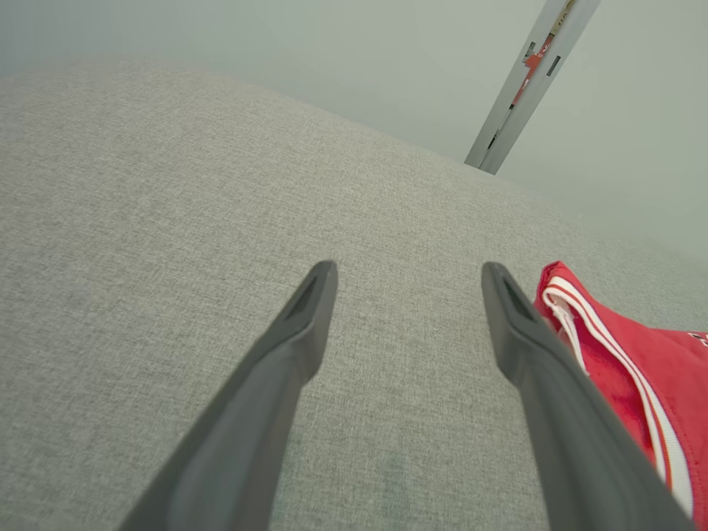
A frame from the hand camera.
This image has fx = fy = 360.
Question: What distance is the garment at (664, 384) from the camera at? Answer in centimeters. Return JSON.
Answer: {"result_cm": 18.9}

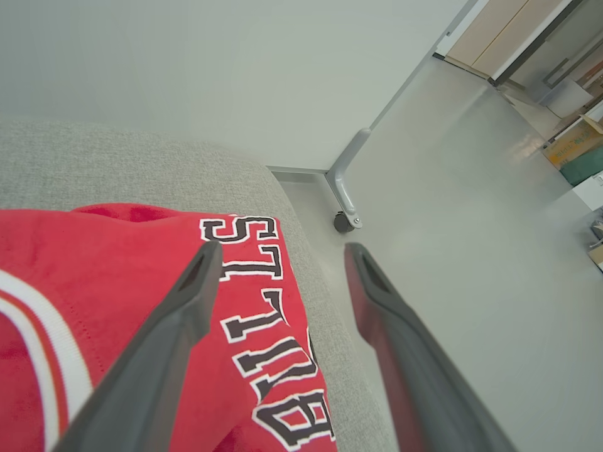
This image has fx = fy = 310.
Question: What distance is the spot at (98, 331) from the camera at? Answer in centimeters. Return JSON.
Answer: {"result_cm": 12.6}

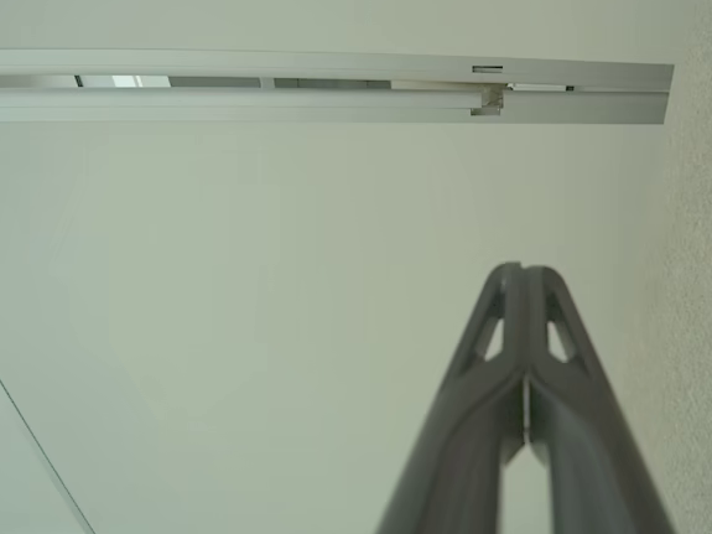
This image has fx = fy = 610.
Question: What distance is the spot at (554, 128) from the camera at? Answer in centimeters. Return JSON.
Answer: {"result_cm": 67.4}

